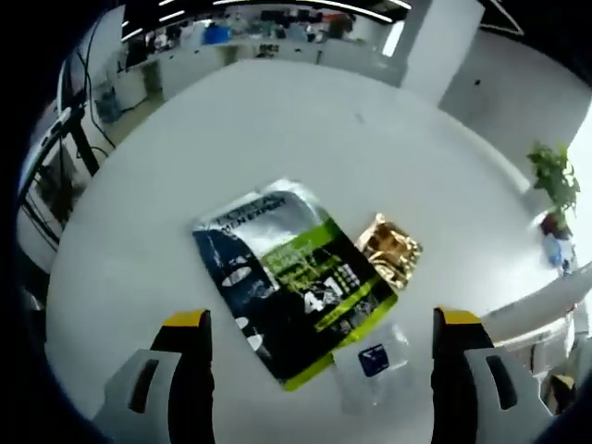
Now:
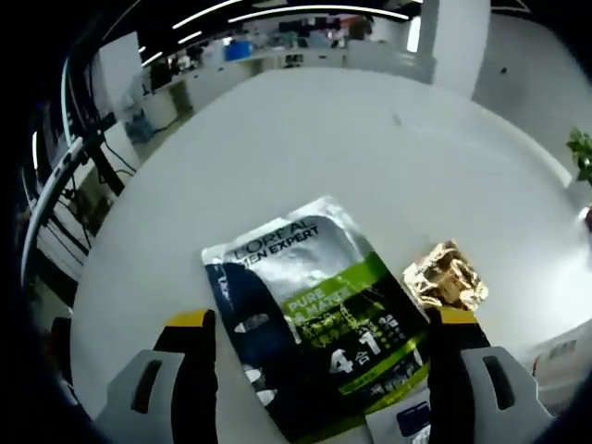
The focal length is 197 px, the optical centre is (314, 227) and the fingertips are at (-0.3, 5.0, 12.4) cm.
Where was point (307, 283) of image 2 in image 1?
[280, 241]
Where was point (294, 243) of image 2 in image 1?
[267, 211]
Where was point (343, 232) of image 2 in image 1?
[305, 203]
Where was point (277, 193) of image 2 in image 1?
[250, 172]
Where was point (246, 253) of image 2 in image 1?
[227, 220]
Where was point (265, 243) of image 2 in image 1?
[243, 212]
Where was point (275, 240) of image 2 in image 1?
[251, 210]
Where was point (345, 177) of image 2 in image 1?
[308, 161]
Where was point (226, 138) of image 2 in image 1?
[205, 122]
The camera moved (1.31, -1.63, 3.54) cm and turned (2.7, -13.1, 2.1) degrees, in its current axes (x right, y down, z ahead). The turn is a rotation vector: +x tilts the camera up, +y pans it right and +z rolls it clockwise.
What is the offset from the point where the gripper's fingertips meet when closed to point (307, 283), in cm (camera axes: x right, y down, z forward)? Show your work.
In image 1: (280, 241)
Lens distortion: small
Without the rotation = (280, 241) rotated by (-2.7, 13.1, -2.1) degrees = (326, 251)
Parallax in y = 251 − 283 = -32 px
Pixels from centre = 251 − 227 = 24 px
Depth = (focal length × move down − pixels from centre × move ahead) ÷ parallax = (197 × (-1.63) − 24 × 3.54) ÷ (-32) = (-321.11 − 84.96) ÷ (-32) = -406.07 ÷ (-32) = 12.7 cm
Right of the camera = (x − centre x) × depth ÷ focal length = (307 − 314) × 12.7 ÷ 197 = -0.5 cm
Down from the camera = (y − centre y) × depth ÷ focal length = (283 − 227) × 12.7 ÷ 197 = 3.6 cm
From the fingertips = (right, down, depth) − fingertips = (-0.5, 3.6, 12.7) − (-0.3, 5.0, 12.4) = (-0.2, -1.4, 0.3) cm
Is that point where the fingertips would close? maybe
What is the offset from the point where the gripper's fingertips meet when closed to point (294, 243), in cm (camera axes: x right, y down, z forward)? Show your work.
In image 1: (267, 211)
Lens distortion: small
Without the rotation = (267, 211) rotated by (-2.7, 13.1, -2.1) degrees = (313, 222)
Parallax in y = 222 − 243 = -21 px
Pixels from centre = 222 − 227 = -5 px
Depth = (focal length × move down − pixels from centre × move ahead) ÷ parallax = (197 × (-1.63) − (-5) × 3.54) ÷ (-21) = (-321.11 − (-17.7)) ÷ (-21) = -303.41 ÷ (-21) = 14.4 cm
Right of the camera = (x − centre x) × depth ÷ focal length = (294 − 314) × 14.4 ÷ 197 = -1.5 cm
Down from the camera = (y − centre y) × depth ÷ focal length = (243 − 227) × 14.4 ÷ 197 = 1.2 cm
From the fingertips = (right, down, depth) − fingertips = (-1.5, 1.2, 14.4) − (-0.3, 5.0, 12.4) = (-1.2, -3.8, 2.0) cm
Is that point where the fingertips would close? no
